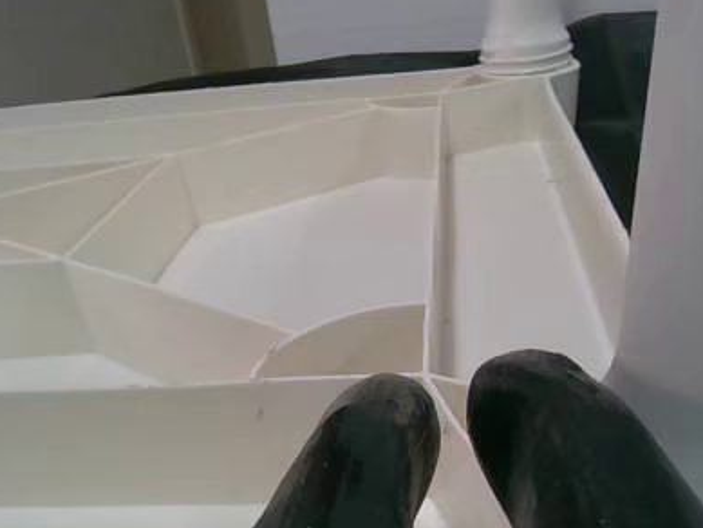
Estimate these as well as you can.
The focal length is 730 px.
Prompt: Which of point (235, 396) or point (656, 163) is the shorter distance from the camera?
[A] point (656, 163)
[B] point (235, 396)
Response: [A] point (656, 163)

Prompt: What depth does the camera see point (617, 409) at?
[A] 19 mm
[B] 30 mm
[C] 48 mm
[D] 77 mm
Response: [D] 77 mm

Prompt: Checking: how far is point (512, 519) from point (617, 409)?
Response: 17 mm

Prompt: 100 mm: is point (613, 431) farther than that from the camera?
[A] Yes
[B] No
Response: [B] No

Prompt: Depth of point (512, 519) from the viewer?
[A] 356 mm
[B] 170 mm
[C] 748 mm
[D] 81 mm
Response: [D] 81 mm

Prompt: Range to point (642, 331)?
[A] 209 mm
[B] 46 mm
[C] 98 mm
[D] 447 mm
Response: [C] 98 mm

